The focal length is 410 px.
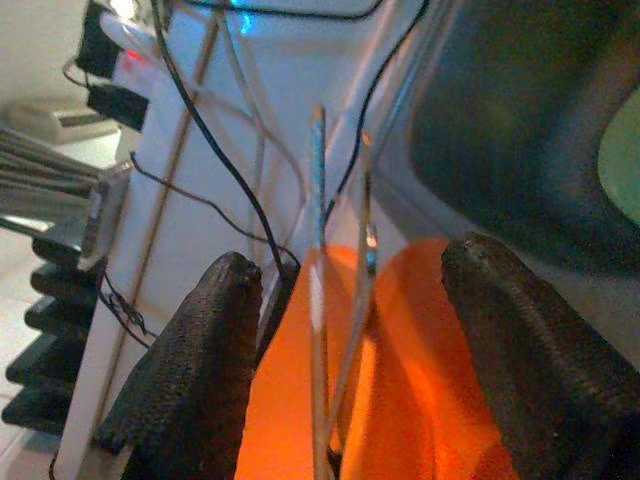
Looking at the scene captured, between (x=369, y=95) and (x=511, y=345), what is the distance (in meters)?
0.422

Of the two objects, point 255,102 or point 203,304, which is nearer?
point 203,304

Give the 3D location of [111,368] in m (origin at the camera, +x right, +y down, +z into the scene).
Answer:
(-0.292, 0.178, 0.556)

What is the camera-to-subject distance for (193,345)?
67 mm

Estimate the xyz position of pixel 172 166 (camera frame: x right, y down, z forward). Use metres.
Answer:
(-0.167, -0.082, 0.448)

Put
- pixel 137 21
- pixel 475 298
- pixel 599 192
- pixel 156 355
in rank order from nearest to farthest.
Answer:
pixel 156 355
pixel 475 298
pixel 599 192
pixel 137 21

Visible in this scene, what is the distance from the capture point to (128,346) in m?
0.540

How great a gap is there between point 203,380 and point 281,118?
0.427 meters

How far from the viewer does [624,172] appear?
32.4 cm

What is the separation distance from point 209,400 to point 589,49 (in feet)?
1.458

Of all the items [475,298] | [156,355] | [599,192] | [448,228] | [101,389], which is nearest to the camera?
[156,355]

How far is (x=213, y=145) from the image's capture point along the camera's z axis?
1.269 ft

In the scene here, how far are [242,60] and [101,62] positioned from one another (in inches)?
6.75

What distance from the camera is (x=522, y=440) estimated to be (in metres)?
0.069

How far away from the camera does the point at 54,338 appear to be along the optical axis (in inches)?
25.36

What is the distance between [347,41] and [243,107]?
0.133 m

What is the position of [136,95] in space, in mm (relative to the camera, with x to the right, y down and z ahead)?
(-222, -173, 480)

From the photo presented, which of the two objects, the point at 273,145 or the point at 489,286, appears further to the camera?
the point at 273,145

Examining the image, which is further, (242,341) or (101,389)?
(101,389)

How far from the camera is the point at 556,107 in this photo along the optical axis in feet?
1.235

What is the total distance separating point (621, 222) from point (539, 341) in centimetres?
32.0

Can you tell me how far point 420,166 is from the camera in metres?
0.344

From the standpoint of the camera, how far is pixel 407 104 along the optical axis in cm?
38.4
